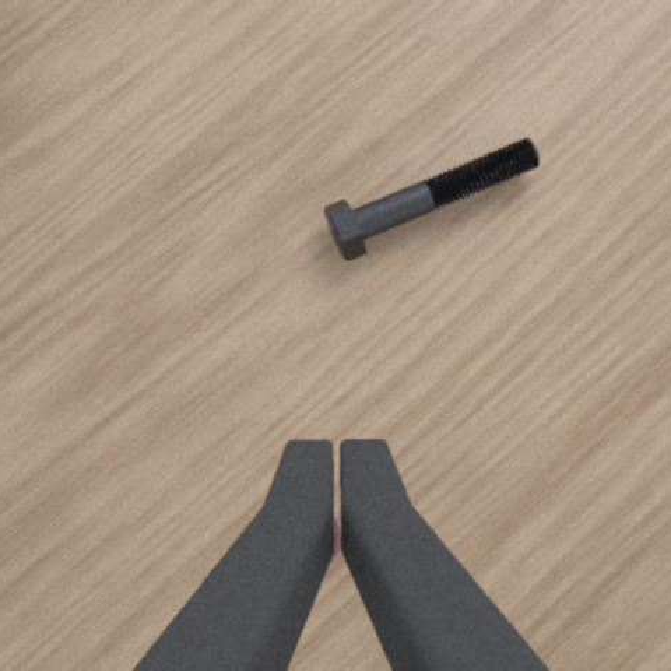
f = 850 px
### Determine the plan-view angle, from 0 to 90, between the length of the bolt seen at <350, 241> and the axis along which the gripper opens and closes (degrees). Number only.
22

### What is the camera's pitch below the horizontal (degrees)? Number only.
83

